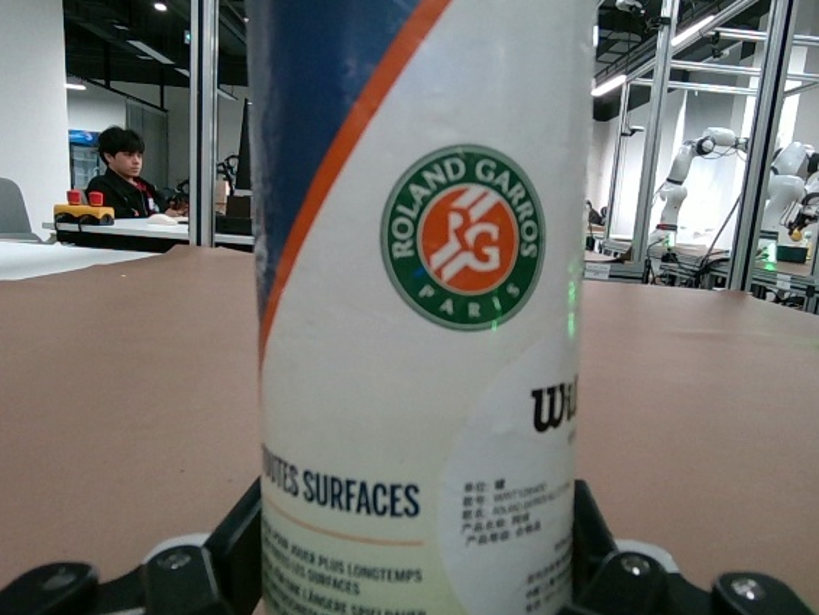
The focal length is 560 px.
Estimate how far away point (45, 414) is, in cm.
30.9
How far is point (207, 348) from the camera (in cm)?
46.5
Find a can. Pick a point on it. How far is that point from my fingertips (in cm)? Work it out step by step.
Where the fingertips would meet: at (422, 519), depth ≈ 16.4 cm
Can: at (421, 80), depth ≈ 9.2 cm
Forward = object depth - fingertip depth = 9.2 - 16.4 = -7.2 cm
Right of the fingertips ≈ 0.5 cm
Down from the fingertips ≈ -9.9 cm
Total distance = sqrt(forward^2 + right^2 + down^2) = sqrt((-7.2)^2 + 0.5^2 + (-9.9)^2) = 12.3 cm
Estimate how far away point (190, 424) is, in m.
0.311
